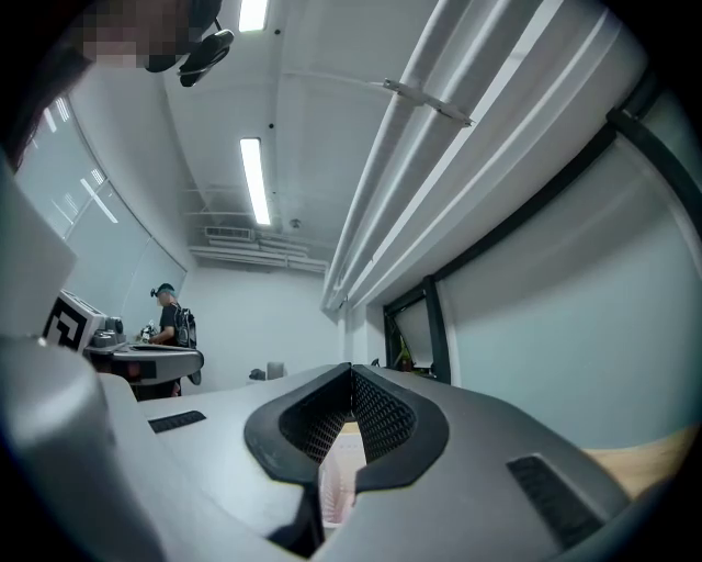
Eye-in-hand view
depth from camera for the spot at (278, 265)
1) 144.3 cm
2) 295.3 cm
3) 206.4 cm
2)
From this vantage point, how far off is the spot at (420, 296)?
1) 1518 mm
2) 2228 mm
1)
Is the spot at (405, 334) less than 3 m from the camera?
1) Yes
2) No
1)
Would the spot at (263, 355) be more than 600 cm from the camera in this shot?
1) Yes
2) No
2)
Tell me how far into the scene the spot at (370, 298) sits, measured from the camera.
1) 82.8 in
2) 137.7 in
1)
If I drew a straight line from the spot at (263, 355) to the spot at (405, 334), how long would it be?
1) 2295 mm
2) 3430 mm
1)
